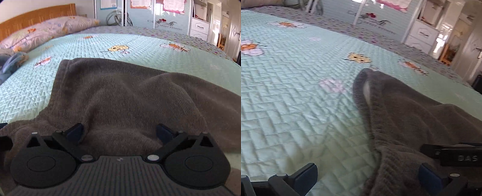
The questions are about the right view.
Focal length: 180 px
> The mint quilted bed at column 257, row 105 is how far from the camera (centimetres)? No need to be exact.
Approximately 20 centimetres.
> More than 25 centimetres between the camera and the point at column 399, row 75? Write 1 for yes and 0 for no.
1
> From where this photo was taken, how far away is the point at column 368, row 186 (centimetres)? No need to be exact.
16 centimetres, roughly.
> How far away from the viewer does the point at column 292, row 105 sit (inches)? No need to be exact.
I'd say 9 inches.
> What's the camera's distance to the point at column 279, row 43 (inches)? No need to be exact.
Roughly 17 inches.
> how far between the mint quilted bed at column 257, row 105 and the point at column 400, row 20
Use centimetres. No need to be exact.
Roughly 239 centimetres in a straight line.
